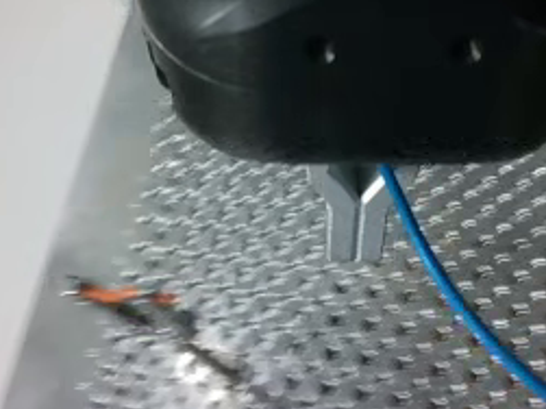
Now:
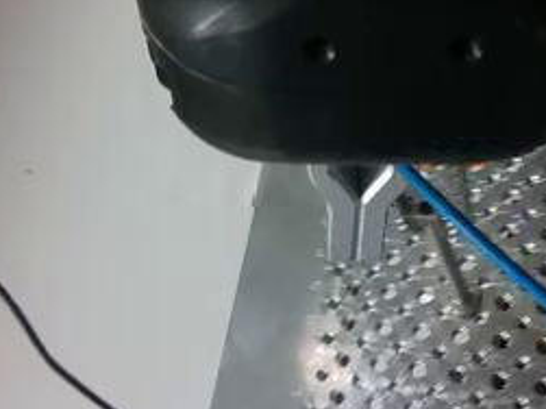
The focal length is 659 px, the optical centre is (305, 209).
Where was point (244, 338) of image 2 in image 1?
[16, 403]
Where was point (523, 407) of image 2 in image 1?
out of view
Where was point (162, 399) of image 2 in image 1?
out of view
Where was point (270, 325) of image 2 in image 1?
[43, 391]
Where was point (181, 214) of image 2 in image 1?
out of view
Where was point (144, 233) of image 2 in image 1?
out of view
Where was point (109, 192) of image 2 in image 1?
out of view
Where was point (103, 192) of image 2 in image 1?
out of view
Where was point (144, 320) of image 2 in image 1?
out of view
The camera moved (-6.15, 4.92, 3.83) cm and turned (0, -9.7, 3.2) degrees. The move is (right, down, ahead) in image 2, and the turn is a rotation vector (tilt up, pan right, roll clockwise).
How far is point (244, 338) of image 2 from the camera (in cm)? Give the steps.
Same point in image 1: (16, 403)
Lens distortion: small
With the camera's turn undone = (16, 403) rotated by (0, 9.7, -3.2) degrees = (151, 404)
Shift in x = 151 − 244 = -93 px
Pixels from centre = 151 − 305 = -154 px
Depth = (focal length × move right − pixels from centre × move ahead) ÷ shift = (659 × (-6.15) − (-154) × 3.83) ÷ (-93) = (-4052.85 − (-589.82)) ÷ (-93) = -3463.03 ÷ (-93) = 37.2 cm
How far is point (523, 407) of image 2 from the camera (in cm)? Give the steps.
Same point in image 1: out of view, so can't triangulate
Depth ≈ 31.9 cm
